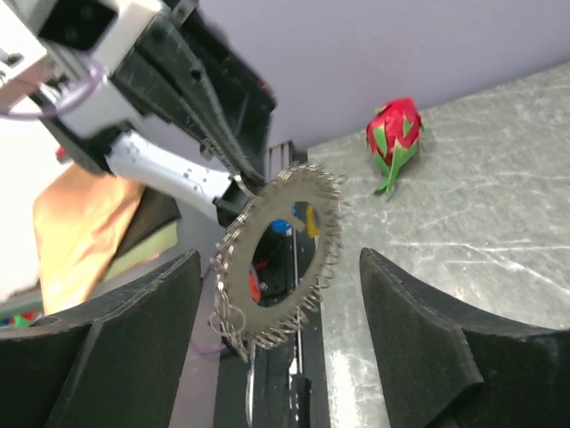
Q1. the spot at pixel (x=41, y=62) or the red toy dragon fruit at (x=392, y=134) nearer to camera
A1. red toy dragon fruit at (x=392, y=134)

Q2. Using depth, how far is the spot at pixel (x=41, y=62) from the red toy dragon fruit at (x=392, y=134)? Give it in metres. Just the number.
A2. 0.777

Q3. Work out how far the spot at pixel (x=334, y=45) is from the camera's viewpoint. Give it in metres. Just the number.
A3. 0.656

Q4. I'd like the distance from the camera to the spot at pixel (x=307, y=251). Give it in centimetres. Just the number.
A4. 59.5

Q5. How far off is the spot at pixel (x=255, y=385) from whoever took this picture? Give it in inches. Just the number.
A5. 18.3

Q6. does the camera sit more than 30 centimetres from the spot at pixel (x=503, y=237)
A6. Yep.

